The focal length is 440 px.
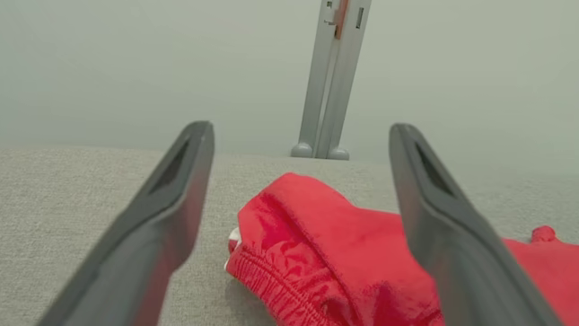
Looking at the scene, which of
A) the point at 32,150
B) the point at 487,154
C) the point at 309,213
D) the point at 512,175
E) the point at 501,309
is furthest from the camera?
the point at 487,154

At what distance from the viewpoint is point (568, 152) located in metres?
0.907

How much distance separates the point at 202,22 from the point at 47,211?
1.424 ft

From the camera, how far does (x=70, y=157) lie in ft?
1.416

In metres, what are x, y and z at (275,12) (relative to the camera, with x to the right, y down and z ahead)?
(-0.023, -0.249, 0.694)

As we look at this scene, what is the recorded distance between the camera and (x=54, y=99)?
0.718 meters

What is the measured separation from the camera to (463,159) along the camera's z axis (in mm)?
874

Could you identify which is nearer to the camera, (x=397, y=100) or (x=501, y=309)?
(x=501, y=309)

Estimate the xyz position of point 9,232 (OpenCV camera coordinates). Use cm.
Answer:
(-20.5, 5.0, 32.3)

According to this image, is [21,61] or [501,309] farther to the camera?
[21,61]

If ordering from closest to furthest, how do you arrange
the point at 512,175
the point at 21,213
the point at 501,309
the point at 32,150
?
the point at 501,309 → the point at 21,213 → the point at 32,150 → the point at 512,175

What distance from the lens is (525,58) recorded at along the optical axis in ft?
2.588

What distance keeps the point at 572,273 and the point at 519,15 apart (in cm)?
60.7

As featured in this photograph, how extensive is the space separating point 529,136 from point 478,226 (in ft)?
3.004

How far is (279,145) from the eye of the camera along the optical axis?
81.3cm

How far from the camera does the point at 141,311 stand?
0.229 ft

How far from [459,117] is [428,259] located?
2.663 feet

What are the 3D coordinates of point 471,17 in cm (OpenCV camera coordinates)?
(31.9, -25.4, 73.7)

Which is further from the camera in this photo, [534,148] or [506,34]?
[534,148]

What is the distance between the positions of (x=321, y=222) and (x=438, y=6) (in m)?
0.591

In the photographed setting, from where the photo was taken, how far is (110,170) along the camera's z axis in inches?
16.50

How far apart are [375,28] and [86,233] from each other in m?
0.571

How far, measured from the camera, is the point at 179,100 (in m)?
0.748
